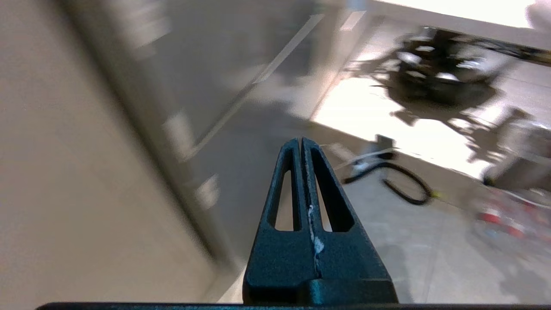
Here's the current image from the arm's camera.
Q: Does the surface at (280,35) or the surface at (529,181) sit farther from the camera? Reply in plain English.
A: The surface at (529,181) is further.
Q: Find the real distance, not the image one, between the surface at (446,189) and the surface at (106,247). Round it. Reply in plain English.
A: I get 137 cm.
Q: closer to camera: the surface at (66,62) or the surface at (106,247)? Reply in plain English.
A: Looks like the surface at (66,62).
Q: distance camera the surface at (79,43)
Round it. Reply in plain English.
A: Its depth is about 32 cm.
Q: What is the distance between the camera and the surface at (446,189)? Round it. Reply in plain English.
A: The surface at (446,189) sits about 132 cm away.
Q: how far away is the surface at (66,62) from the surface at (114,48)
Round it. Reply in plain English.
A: It's about 6 cm.
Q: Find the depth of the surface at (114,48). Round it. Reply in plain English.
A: Around 32 cm.
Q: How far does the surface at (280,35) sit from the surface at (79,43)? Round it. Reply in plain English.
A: About 41 cm, straight-line.
